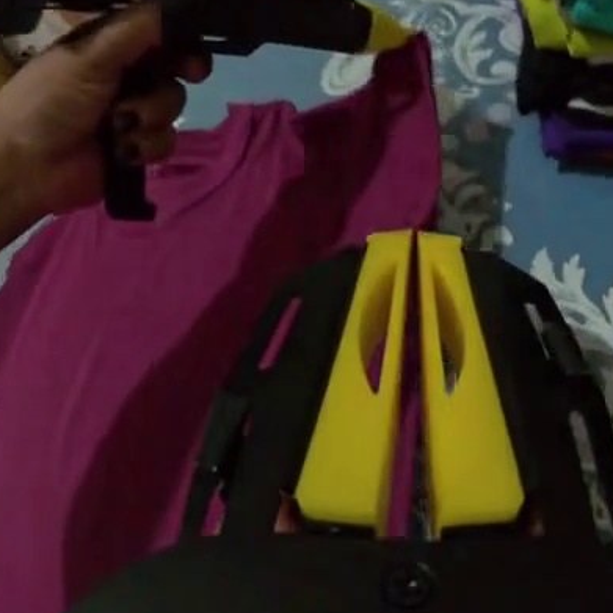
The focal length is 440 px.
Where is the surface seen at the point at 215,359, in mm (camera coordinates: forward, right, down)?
(453, -94, 54)

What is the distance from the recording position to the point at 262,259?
471 millimetres

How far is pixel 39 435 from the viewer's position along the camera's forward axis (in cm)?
56.8

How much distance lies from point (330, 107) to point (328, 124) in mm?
24

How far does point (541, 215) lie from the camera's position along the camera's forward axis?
32.8 centimetres

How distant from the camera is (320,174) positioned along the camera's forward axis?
1.540 feet

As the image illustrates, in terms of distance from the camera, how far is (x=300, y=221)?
46.2 centimetres

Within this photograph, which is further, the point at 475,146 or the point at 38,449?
the point at 38,449

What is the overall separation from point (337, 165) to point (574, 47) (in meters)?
0.276

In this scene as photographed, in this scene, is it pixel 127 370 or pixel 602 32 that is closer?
pixel 602 32

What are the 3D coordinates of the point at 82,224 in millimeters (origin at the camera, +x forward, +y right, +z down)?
(744, -406, -133)

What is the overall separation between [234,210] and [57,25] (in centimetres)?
408.8

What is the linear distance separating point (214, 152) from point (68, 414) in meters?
0.406

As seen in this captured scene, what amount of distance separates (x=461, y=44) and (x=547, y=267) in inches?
13.70

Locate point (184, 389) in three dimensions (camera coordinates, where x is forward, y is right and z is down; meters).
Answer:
(0.460, -0.130, 0.087)

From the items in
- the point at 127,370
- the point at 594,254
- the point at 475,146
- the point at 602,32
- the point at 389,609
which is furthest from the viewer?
the point at 127,370

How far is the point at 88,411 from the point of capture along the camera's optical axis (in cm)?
52.9

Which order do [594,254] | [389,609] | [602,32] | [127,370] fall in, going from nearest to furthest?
[389,609]
[602,32]
[594,254]
[127,370]

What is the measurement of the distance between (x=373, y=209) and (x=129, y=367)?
1.128 feet

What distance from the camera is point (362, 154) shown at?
1.409 feet

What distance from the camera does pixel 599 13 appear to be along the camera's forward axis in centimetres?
17.9

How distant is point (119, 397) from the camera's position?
0.509 metres

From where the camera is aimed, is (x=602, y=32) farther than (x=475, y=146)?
No
